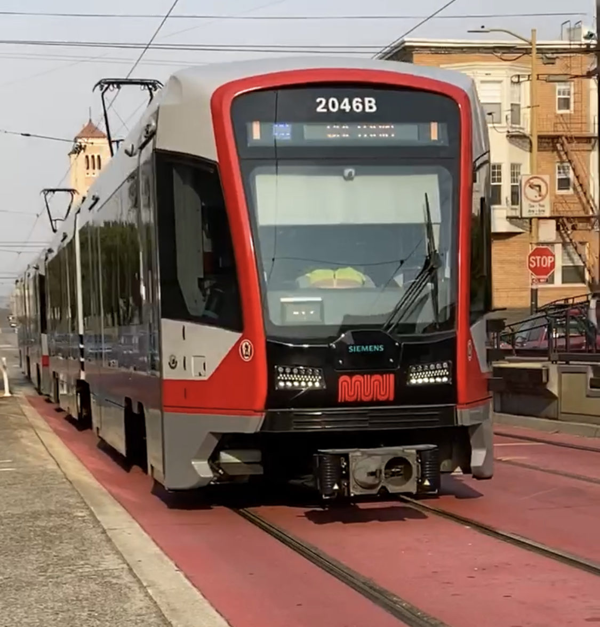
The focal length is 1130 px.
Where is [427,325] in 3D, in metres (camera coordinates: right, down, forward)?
(0.98, 0.09, 8.70)

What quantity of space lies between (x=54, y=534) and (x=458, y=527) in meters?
3.05

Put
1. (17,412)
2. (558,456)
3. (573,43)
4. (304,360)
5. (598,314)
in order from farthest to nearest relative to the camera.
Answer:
(573,43) > (17,412) > (598,314) > (558,456) > (304,360)

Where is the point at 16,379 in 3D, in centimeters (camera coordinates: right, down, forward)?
(-1065, 248, 4241)

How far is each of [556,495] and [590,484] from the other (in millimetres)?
810

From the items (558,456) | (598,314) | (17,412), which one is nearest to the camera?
(558,456)

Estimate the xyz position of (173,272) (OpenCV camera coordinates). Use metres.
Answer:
(-0.99, -0.32, 8.85)

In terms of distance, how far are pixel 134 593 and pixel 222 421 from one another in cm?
227

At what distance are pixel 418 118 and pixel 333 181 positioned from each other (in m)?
0.88

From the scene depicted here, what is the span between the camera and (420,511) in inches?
370

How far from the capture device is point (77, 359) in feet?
56.9

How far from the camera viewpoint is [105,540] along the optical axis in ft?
26.7

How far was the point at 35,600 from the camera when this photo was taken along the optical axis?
6.47 metres

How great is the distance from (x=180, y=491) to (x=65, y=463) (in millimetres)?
3748

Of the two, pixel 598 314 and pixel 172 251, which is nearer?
pixel 172 251

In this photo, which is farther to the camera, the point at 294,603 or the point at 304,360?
the point at 304,360

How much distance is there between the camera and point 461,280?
881 cm

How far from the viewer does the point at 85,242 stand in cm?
1529

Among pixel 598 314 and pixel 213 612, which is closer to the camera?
pixel 213 612

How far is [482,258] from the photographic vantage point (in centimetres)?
918

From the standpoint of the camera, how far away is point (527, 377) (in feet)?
61.9

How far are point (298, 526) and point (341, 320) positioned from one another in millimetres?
1711

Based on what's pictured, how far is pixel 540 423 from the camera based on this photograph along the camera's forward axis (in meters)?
18.1
